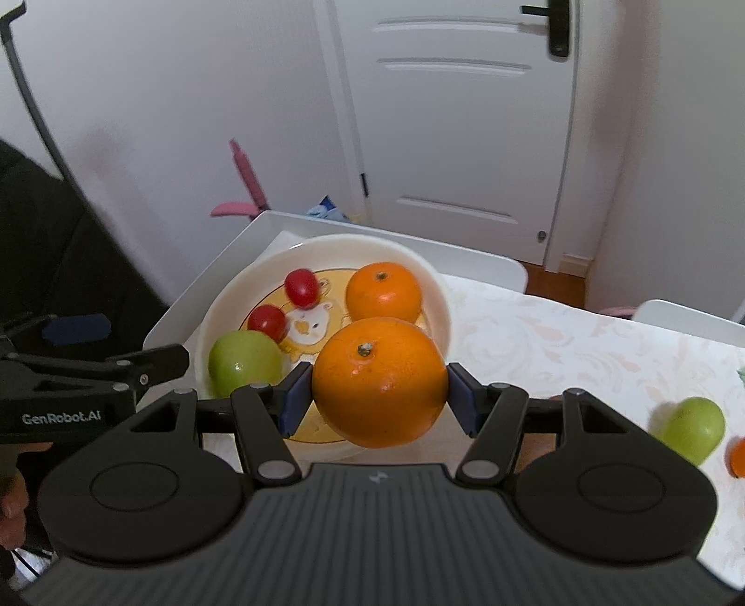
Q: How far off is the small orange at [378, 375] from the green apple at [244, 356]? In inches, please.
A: 5.1 inches
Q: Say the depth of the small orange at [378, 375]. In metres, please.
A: 0.115 metres
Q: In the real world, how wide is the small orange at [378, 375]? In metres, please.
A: 0.050 metres
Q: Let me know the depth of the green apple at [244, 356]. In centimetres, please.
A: 21.0 centimetres
